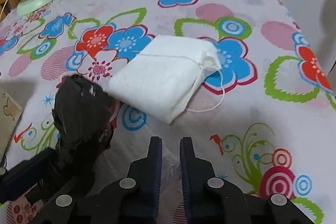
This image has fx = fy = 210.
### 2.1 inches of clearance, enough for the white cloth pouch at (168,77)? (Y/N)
N

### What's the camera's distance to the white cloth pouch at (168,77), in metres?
0.163 metres

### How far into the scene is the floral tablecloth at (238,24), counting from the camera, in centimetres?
24.6 centimetres

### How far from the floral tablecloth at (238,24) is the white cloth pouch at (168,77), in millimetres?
144 millimetres

